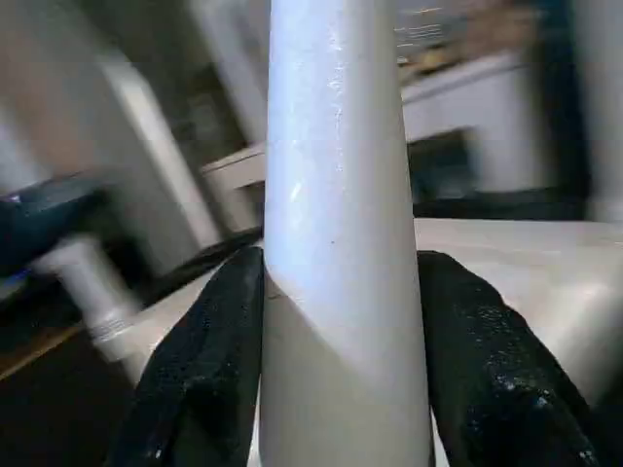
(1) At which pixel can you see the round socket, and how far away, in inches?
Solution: round socket not visible
